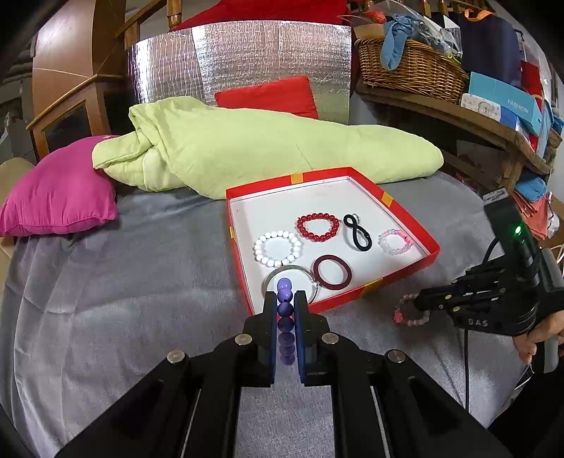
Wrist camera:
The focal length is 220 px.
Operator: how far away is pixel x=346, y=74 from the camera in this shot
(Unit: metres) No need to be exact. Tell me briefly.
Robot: The depth of pixel x=346, y=74 is 0.76 metres.
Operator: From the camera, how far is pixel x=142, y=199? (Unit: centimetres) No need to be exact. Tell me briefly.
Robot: From the viewpoint of this photo, pixel x=142, y=199 is 40 centimetres away.
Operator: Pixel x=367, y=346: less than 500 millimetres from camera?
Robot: yes
